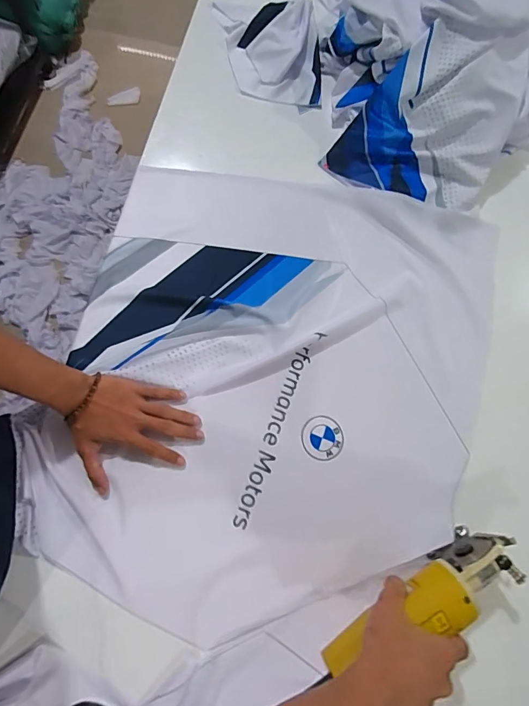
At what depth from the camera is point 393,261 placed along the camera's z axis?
631 mm

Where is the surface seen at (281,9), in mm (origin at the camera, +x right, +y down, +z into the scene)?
(31, -624, 674)

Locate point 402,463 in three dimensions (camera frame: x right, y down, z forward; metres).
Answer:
(0.183, 0.143, 0.595)

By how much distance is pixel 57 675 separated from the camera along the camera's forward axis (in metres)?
0.518

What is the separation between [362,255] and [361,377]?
184mm

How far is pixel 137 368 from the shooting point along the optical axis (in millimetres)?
579

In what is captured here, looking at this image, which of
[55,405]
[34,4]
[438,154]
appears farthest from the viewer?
[34,4]

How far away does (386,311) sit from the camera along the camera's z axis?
0.627m

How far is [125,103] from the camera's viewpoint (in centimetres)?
152.8

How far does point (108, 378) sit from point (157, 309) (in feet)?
0.399

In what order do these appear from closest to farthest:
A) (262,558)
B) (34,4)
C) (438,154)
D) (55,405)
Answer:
(55,405), (262,558), (438,154), (34,4)

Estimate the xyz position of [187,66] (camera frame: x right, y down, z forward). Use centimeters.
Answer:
(-13.9, -51.9, 67.3)

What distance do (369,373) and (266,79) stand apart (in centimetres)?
53.4

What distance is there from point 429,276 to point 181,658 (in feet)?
1.966

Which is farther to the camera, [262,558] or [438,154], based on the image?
[438,154]

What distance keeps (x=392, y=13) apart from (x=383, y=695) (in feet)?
2.666

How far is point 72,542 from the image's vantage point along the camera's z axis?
0.546 metres

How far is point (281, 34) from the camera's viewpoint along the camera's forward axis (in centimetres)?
66.9

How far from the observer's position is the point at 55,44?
1.463 meters

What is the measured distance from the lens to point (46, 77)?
4.846 ft

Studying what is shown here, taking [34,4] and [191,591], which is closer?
[191,591]

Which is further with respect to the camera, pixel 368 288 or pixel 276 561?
pixel 368 288

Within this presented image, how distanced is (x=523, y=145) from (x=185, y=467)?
2.436ft
